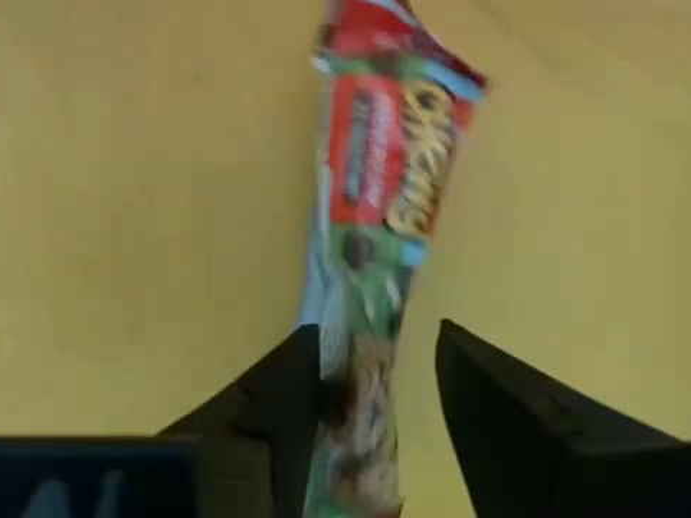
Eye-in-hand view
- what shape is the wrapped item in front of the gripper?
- It's long, narrow and roughly rectangular.
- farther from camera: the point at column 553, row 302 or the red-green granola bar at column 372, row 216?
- The point at column 553, row 302
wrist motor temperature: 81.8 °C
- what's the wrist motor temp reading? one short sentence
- The wrist motor temperature reads 81.8 °C.
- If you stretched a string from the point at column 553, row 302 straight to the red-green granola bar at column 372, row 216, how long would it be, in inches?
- ~3.2 inches
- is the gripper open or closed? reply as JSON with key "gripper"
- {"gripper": "open"}
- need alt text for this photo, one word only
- Snack
